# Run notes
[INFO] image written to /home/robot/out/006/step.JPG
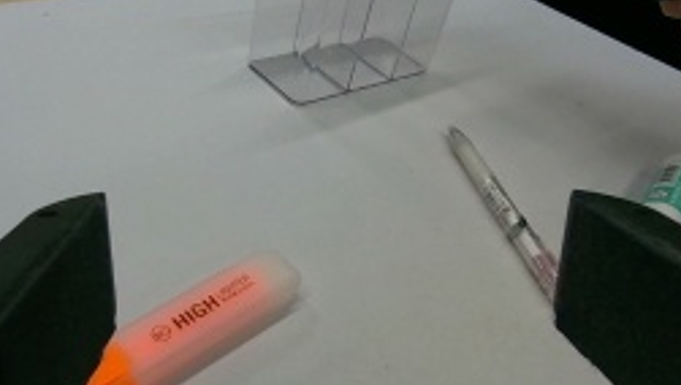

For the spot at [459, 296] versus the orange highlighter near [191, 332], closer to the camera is the orange highlighter near [191, 332].
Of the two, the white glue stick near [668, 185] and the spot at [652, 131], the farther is the spot at [652, 131].
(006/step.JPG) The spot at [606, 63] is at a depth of 53.2 cm.
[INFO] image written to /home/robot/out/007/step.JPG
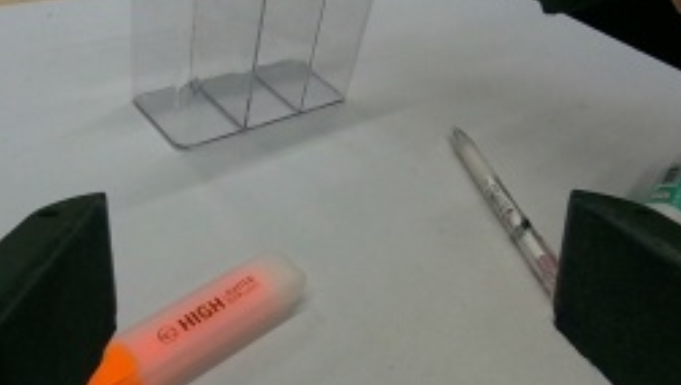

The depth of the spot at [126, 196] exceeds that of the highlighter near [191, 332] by 6.3 cm.
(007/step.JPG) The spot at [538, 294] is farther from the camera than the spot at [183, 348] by 8.1 cm.
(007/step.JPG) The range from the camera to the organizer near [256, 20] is 28.8 cm.
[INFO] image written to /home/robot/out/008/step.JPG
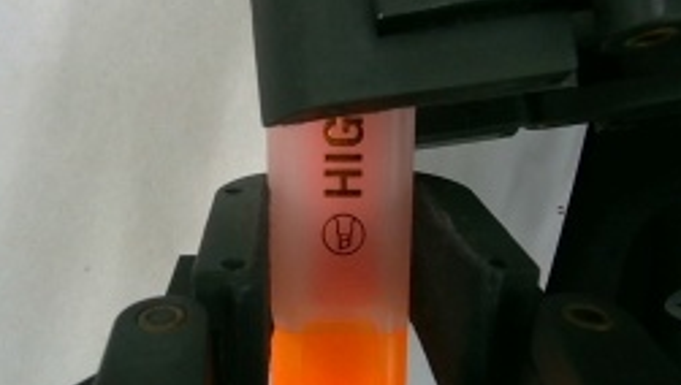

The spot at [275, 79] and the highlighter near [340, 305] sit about 3.5 cm from each other.
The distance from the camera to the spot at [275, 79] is 6.9 cm.
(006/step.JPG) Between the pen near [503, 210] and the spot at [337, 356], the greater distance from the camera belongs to the pen near [503, 210].
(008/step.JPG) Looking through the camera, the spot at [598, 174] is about 20.2 cm away.
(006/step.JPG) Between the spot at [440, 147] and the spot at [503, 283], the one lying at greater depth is the spot at [440, 147].
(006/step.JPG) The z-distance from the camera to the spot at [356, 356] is 23.8 cm.
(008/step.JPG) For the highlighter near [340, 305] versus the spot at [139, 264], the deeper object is the spot at [139, 264].
